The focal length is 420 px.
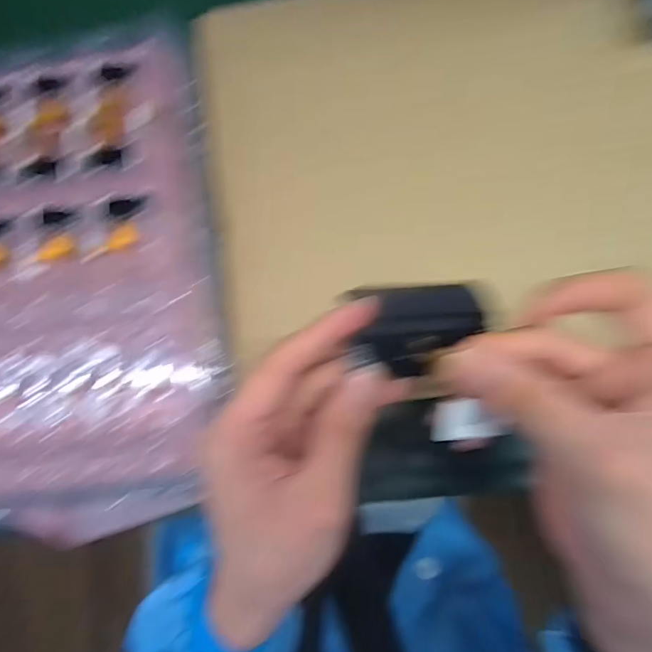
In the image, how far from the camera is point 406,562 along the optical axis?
1.338 ft

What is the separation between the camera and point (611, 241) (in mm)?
321

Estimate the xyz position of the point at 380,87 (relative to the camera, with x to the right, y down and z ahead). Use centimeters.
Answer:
(4.6, -20.0, 36.7)

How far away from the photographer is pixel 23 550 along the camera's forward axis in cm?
61.7

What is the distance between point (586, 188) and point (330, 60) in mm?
225

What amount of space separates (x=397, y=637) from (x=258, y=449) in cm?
29.7

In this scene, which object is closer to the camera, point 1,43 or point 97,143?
point 97,143

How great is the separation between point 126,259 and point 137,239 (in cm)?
1.5

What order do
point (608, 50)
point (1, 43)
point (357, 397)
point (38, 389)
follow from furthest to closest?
point (1, 43)
point (608, 50)
point (38, 389)
point (357, 397)

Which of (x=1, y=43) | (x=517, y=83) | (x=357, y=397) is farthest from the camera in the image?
(x=1, y=43)

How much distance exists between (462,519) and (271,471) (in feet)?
1.144

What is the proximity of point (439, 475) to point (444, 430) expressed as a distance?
0.402 feet

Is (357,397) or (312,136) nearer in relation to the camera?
(357,397)

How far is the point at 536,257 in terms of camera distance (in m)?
0.356

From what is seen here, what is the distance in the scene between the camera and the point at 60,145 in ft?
0.939

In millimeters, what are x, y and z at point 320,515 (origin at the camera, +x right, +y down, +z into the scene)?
(-3, 79, 170)

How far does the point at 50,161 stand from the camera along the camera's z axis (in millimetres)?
283

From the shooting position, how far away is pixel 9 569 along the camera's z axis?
1.957 ft

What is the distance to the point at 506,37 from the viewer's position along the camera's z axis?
34.1 centimetres

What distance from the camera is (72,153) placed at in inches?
11.14

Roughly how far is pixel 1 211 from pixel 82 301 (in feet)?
0.277

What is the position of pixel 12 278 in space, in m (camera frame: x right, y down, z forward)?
(-0.206, -0.031, 0.272)

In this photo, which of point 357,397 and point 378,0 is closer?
point 357,397
